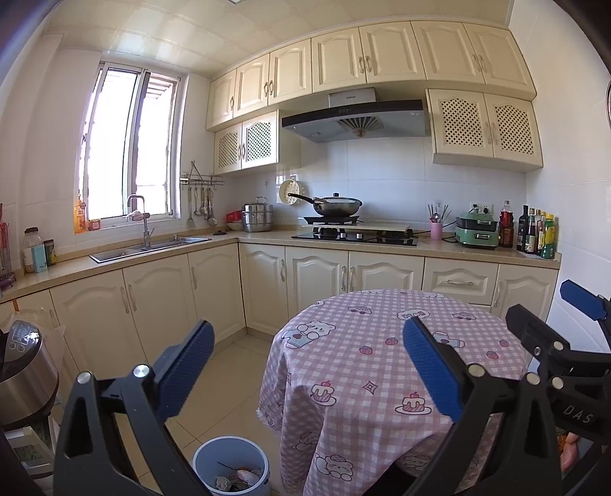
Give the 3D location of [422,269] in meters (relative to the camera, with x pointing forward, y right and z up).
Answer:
(1.072, 0.573, -0.071)

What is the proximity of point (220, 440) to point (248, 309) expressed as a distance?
1169 mm

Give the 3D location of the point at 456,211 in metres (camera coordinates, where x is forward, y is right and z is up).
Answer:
(1.390, 1.043, 0.304)

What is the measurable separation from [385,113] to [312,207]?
99.7 cm

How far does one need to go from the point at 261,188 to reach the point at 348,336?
189.5 centimetres

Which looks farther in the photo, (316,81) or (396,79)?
(316,81)

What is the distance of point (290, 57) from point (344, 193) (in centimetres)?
118.1

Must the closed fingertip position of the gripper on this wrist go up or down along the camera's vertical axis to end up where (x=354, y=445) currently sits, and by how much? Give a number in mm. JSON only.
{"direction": "down", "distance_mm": 247}

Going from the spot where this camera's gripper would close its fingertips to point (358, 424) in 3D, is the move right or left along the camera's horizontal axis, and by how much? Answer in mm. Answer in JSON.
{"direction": "right", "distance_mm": 73}

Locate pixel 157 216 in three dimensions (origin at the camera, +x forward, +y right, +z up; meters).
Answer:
(1.618, -1.226, 0.316)

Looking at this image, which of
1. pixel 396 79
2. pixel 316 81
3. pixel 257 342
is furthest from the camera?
pixel 257 342

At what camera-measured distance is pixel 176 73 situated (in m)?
1.437

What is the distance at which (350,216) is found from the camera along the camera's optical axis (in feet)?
5.080

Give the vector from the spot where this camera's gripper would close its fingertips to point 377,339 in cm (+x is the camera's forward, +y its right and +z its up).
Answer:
(34.2, 15.1, -14.8)

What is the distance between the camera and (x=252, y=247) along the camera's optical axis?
1565 mm

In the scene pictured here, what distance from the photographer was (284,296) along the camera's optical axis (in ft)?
4.970

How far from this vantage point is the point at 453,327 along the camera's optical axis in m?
0.481

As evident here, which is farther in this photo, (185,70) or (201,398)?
(185,70)

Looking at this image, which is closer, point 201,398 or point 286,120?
point 201,398

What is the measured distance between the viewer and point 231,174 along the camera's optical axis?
6.714ft

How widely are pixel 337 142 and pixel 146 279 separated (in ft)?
5.431

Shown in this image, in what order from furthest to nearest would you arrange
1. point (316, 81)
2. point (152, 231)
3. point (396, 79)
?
point (152, 231)
point (316, 81)
point (396, 79)

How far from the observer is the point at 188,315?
127.3cm

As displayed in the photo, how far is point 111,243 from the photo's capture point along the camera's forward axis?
1.213 meters

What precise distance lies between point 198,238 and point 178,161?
2.393ft

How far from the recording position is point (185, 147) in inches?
66.48

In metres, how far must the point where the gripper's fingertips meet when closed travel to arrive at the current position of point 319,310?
0.520
